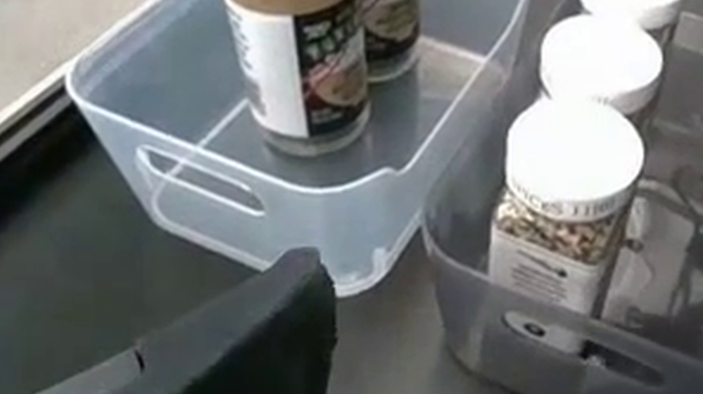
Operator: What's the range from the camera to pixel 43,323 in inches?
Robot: approximately 14.0 in
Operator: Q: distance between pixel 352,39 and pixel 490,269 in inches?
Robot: approximately 5.5 in
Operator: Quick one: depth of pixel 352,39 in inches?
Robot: approximately 14.2 in
